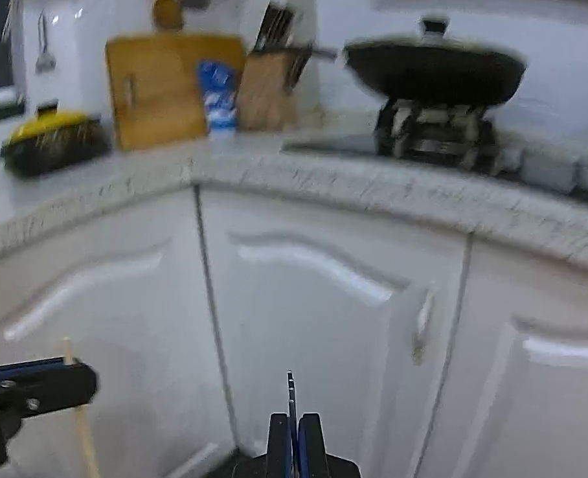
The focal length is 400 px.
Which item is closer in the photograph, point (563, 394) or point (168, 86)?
point (563, 394)

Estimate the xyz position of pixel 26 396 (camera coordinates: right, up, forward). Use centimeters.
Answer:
(-10.1, -5.3, 11.6)

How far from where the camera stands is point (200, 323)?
2.415 ft

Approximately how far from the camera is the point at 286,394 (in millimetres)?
690

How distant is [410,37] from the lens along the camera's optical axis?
1.700 feet

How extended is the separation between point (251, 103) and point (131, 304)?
0.581 metres

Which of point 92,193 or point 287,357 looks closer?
point 92,193

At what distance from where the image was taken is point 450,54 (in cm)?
50.6

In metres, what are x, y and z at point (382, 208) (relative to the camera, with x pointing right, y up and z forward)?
(0.098, 0.035, 0.438)

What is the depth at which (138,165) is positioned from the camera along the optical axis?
0.612 m

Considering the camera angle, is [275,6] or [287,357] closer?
[287,357]

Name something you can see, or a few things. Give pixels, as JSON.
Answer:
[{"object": "fork", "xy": [293, 394]}, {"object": "chopstick", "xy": [87, 448]}]

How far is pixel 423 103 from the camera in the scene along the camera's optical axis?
61.6 cm

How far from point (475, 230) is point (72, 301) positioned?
533 millimetres

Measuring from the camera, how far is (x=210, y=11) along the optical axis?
3.082 feet

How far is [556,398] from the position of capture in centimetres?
36.6

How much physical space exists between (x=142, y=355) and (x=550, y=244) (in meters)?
0.627

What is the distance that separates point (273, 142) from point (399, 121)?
0.244 metres
